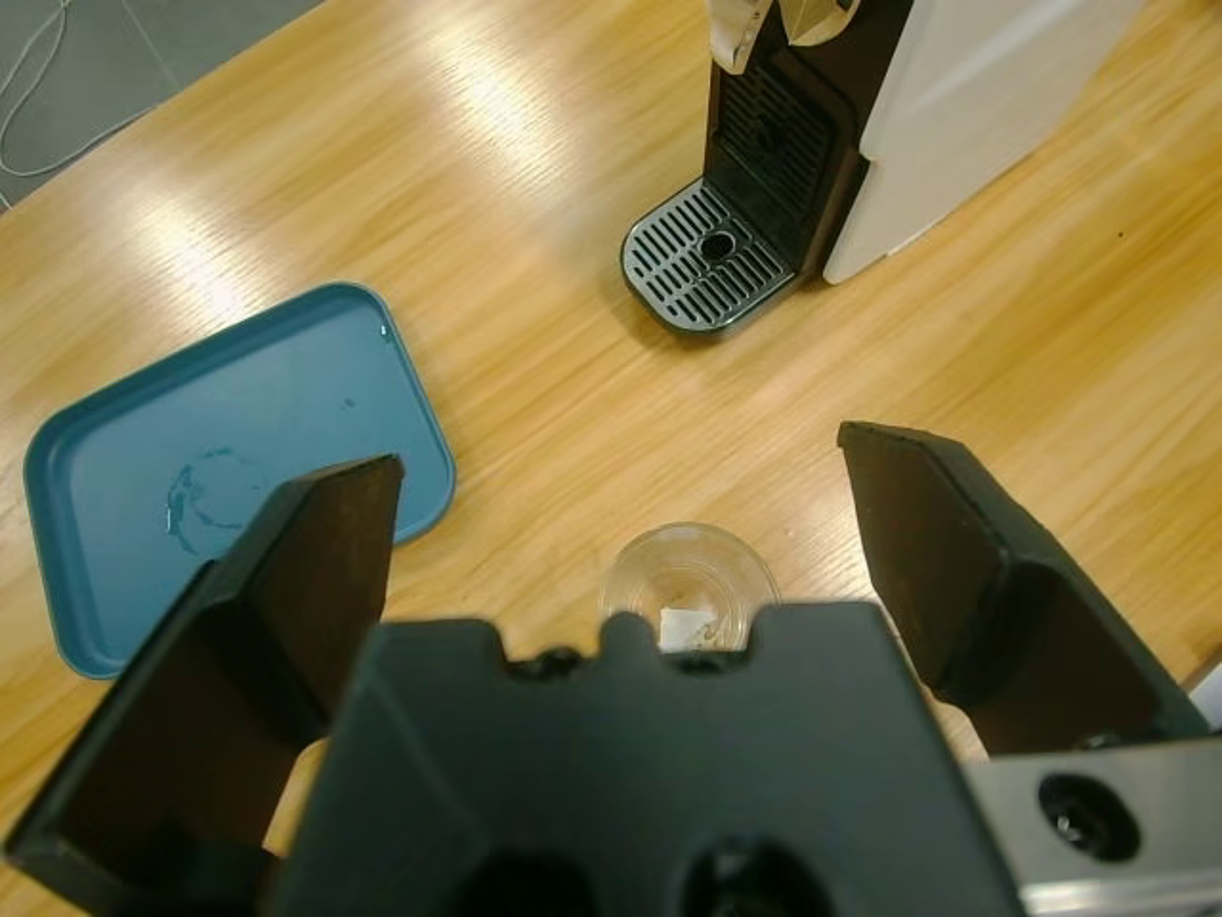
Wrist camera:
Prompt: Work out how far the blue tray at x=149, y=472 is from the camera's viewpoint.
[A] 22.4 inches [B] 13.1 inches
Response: B

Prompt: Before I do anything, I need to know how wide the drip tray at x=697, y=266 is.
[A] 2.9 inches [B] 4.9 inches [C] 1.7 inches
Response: A

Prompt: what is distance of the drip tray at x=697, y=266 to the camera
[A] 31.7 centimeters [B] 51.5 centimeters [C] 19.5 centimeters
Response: A

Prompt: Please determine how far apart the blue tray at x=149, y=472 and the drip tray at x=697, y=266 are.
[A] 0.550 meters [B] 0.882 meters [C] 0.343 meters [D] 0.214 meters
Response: C

